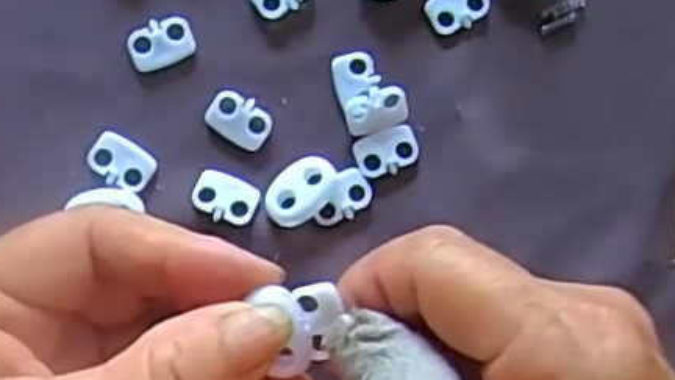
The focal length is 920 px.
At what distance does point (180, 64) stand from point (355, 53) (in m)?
0.051

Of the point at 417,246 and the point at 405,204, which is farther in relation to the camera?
the point at 405,204

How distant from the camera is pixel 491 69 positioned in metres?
0.275

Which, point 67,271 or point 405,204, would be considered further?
point 405,204

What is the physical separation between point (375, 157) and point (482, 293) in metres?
0.088

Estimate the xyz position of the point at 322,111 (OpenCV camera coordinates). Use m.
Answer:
(-0.004, -0.023, 0.271)

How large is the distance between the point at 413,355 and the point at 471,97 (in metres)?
0.100

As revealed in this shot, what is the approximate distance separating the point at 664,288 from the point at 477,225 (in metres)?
0.062

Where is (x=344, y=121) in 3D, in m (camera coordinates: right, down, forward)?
(0.002, -0.020, 0.271)

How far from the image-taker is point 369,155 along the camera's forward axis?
27.1 cm

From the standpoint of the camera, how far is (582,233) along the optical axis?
0.277 m

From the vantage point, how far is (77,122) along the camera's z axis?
0.870 ft

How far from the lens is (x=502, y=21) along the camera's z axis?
0.274 meters

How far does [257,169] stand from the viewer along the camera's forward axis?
269 mm

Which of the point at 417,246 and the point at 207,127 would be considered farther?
the point at 207,127

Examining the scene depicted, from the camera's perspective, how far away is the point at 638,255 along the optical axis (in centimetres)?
27.7

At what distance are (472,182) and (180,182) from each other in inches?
3.38

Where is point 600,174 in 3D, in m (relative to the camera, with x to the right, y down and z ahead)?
(0.080, -0.005, 0.277)

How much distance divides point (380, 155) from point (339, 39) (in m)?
0.036

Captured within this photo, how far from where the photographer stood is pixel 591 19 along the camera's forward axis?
0.277 meters

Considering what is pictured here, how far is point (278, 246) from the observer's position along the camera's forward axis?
26.8 cm
